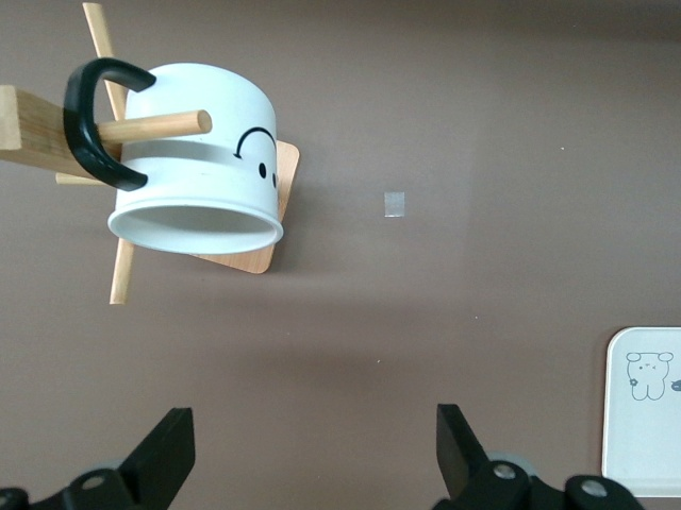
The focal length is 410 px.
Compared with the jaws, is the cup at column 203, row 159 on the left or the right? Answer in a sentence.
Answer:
Aligning the TCP with the cup at column 203, row 159 requires a shift to the left.
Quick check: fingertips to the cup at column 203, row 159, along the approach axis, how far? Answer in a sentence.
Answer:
Along the gripper's pointing direction, the cup at column 203, row 159 lies ahead of the fingertips by 2.1 in.
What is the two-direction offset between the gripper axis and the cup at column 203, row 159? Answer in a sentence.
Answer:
In gripper coordinates, pointing the fingers straight at the cup at column 203, row 159 calls for a shift of 2.4 in to the left and 4.3 in up.
